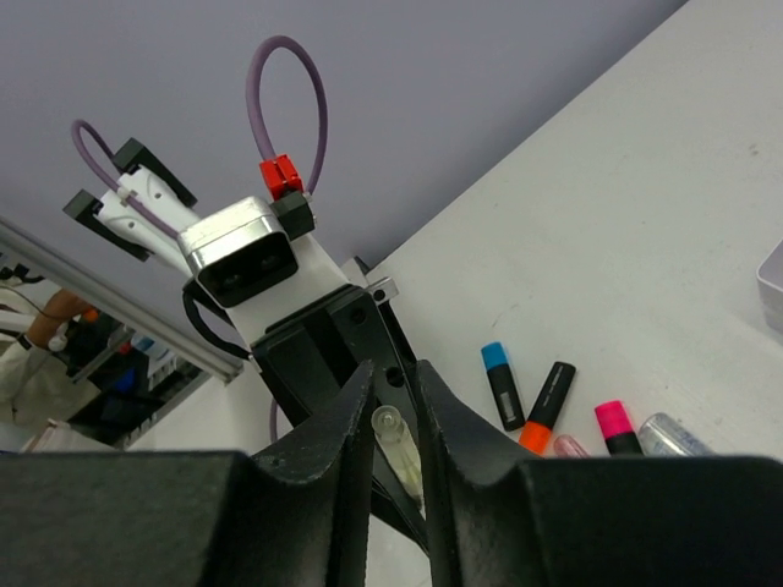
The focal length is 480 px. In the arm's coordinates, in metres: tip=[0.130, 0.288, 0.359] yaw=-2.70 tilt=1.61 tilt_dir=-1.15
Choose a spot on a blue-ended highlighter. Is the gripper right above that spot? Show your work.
Blue-ended highlighter: pixel (496, 363)
Spot straight below the gripper: (654, 580)
Gap right in the image ≈ -0.093 m
Gap up in the image ≈ 0.227 m
Image right, in the arm's axes = (cos(yaw), sin(yaw)) = (cos(-2.70), sin(-2.70)) = (-0.904, -0.427)
Image up, in the arm's axes = (-sin(yaw), cos(yaw)) = (0.427, -0.904)
Move = gap right × image right + gap up × image up = -0.093 × (-0.904, -0.427) + 0.227 × (0.427, -0.904) = (0.181, -0.165) m
Goal = tip + move = (0.130, 0.288) + (0.181, -0.165) = (0.311, 0.123) m
Distance to move = √(0.181² + (-0.165)²) = 0.245 m
Lined up (within 0.02 m)? 0.245 ≥ 0.02, so no
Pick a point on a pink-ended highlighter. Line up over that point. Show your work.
Pink-ended highlighter: pixel (618, 433)
Spot straight below the gripper: (654, 580)
Gap right in the image ≈ 0.010 m, ignoring height (the point only appears left of the landing spot because of the viewpoint)
Gap up in the image ≈ 0.112 m
Image right, in the arm's axes = (cos(yaw), sin(yaw)) = (cos(-2.70), sin(-2.70)) = (-0.904, -0.427)
Image up, in the arm's axes = (-sin(yaw), cos(yaw)) = (0.427, -0.904)
Move = gap right × image right + gap up × image up = 0.010 × (-0.904, -0.427) + 0.112 × (0.427, -0.904) = (0.039, -0.106) m
Goal = tip + move = (0.130, 0.288) + (0.039, -0.106) = (0.169, 0.182) m
Distance to move = √(0.039² + (-0.106)²) = 0.113 m
Already lined up (within 0.02 m)? 0.113 ≥ 0.02, so no
